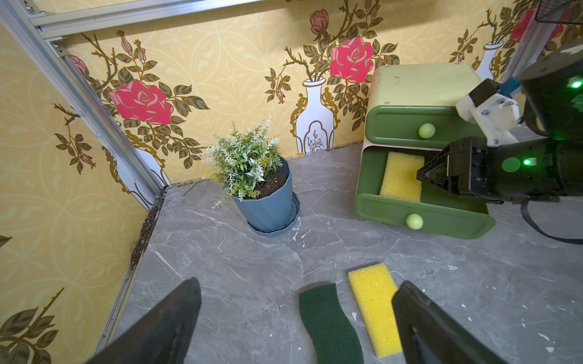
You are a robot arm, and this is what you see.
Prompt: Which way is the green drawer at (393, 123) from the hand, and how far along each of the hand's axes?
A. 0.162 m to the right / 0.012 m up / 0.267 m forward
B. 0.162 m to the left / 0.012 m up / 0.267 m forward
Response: A.

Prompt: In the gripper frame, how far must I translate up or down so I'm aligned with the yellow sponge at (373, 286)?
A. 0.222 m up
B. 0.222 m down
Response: B.

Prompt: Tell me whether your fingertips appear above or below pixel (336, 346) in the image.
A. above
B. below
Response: A.

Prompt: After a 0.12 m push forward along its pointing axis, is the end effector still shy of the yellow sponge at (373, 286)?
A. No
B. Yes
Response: B.

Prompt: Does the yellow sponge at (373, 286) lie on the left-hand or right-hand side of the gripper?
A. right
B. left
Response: A.

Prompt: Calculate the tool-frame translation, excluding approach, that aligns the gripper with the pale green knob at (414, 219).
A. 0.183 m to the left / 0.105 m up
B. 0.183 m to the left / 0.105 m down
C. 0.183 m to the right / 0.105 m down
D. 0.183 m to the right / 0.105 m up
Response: C.

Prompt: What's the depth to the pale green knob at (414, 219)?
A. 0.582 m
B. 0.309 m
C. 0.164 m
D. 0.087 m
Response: B.

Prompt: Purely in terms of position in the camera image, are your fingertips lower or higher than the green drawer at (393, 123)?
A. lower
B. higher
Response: A.

